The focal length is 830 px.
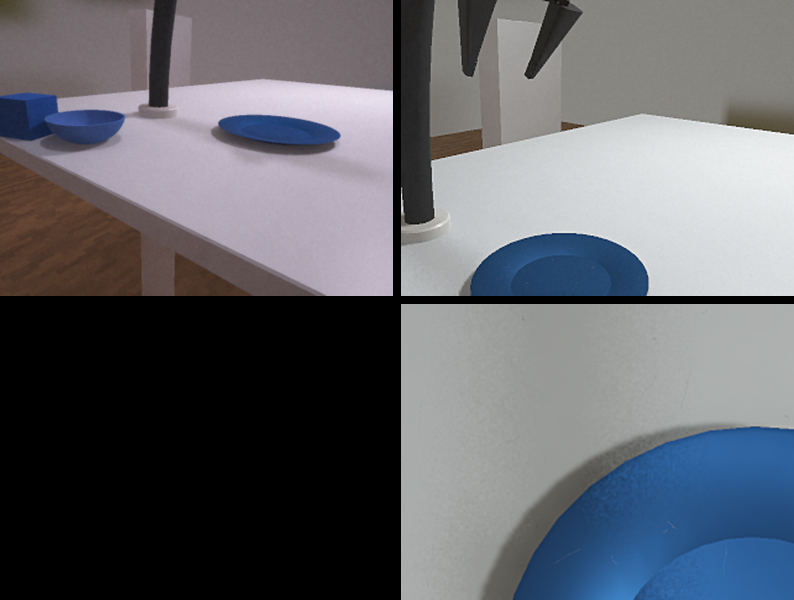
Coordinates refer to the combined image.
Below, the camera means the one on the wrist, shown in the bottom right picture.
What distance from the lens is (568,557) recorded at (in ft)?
1.168

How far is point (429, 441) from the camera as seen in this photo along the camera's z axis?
0.377 metres

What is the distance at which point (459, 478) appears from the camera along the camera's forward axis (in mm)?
374

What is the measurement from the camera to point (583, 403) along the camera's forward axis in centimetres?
38.1
